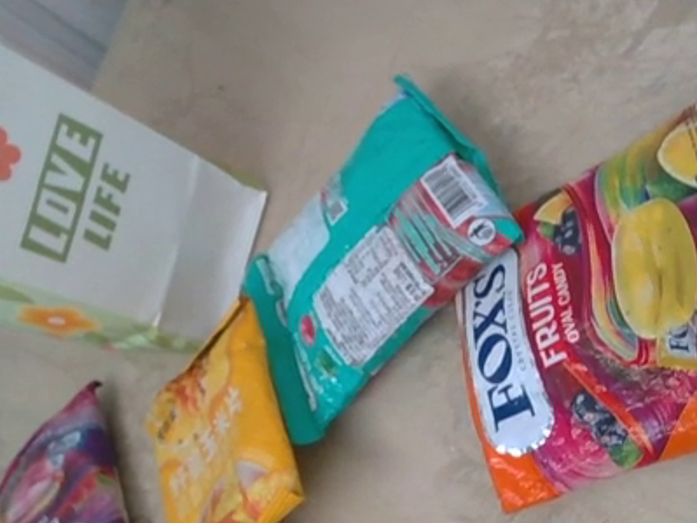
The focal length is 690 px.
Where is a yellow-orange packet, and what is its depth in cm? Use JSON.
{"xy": [231, 487], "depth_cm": 34.7}
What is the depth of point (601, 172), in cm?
27.9
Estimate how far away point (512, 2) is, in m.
0.377
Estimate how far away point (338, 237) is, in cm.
34.9
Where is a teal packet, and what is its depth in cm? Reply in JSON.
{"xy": [409, 221], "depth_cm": 32.2}
